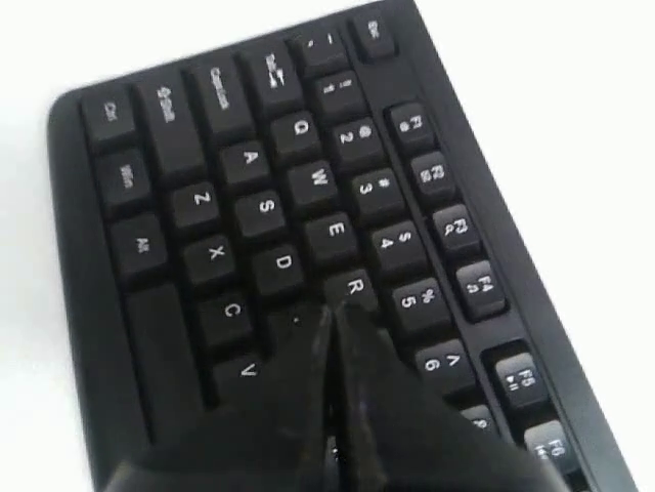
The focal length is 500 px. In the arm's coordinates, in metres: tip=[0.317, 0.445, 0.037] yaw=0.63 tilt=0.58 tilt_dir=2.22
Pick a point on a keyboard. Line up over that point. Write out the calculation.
Keyboard: at (244, 185)
Spot straight below the gripper: (331, 361)
Offset right in the image ≈ -0.029 m
Offset up in the image ≈ 0.053 m
Image right, in the arm's axes = (cos(yaw), sin(yaw)) = (cos(0.63), sin(0.63)) = (0.808, 0.589)
Image up, in the arm's axes = (-sin(yaw), cos(yaw)) = (-0.589, 0.808)
Move = offset right × image right + offset up × image up = -0.029 × (0.808, 0.589) + 0.053 × (-0.589, 0.808) = (-0.055, 0.026) m
New position = tip + move = (0.317, 0.445) + (-0.055, 0.026) = (0.262, 0.471) m
Distance to move = √((-0.055)² + 0.026²) = 0.061 m
Lined up already (within 0.02 m)? 0.061 ≥ 0.02, so no
